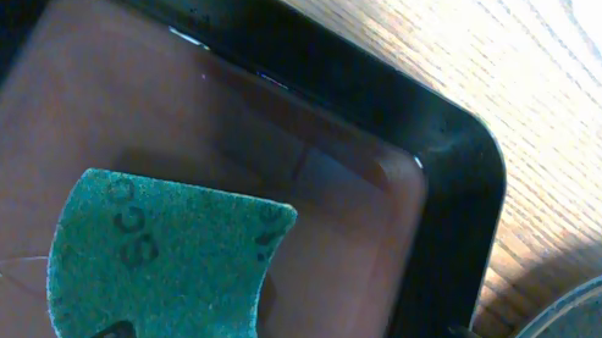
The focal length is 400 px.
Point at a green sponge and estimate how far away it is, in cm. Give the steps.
Position in the image: (165, 244)
Edges: (47, 291), (257, 305)
Size in the image = sqrt((257 - 47)**2 + (305 - 291)**2) = 210 px
True size ~ 6.3 cm
Depth = focal length * true size / size in the image = 400 * 6.3 / 210 = 12.0 cm
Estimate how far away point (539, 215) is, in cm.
21.8
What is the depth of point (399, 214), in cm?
18.4
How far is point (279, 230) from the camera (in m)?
0.133
